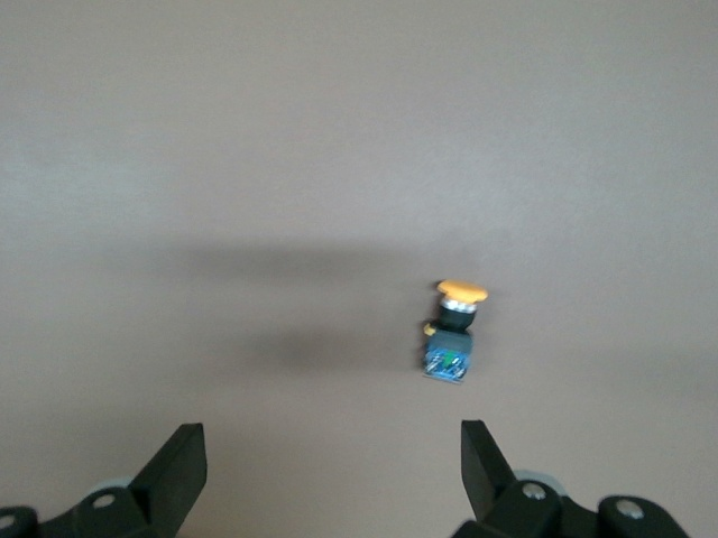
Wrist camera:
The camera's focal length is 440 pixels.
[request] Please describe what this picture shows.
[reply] A small push-button switch with a yellow-orange cap and a blue base lies on a plain grey surface, with two black gripper fingers visible at the bottom edge.
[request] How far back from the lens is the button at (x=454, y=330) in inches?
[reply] 13.7
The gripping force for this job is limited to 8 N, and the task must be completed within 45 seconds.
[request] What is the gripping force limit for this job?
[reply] The gripping force limit is 8 N.
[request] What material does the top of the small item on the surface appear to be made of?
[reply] Apparently plastic
